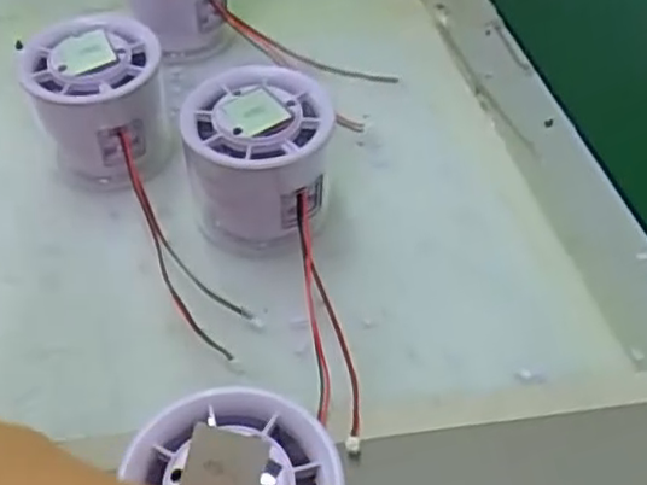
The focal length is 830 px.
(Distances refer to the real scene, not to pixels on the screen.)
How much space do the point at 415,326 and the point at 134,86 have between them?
14.5 cm

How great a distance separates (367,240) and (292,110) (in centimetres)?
6.8

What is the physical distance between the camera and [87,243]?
13.12 inches

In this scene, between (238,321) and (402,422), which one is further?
(238,321)

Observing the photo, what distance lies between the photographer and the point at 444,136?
0.388 meters

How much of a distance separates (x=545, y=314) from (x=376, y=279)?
0.211ft

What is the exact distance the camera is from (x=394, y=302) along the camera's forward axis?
31.9 centimetres

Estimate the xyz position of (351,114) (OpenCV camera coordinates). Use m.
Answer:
(0.012, -0.059, 0.387)

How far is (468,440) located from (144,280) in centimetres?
13.7

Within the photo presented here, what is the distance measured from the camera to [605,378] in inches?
11.58

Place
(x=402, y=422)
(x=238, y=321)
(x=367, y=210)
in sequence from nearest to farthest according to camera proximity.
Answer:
1. (x=402, y=422)
2. (x=238, y=321)
3. (x=367, y=210)

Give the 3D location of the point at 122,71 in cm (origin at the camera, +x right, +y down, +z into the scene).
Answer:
(-8.1, -6.9, 32.8)

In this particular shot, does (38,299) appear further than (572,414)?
Yes

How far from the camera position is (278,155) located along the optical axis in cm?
29.8

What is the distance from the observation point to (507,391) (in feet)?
0.943

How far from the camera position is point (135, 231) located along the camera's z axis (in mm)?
335

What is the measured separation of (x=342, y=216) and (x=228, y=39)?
127 millimetres

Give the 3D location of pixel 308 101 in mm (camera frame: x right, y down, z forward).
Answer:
(-6, -54, 319)

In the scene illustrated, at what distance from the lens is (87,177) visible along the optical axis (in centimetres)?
35.3

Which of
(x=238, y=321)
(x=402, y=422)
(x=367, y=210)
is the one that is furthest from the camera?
(x=367, y=210)

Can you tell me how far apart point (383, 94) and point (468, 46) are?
0.219 feet

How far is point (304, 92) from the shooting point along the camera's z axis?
32.0cm
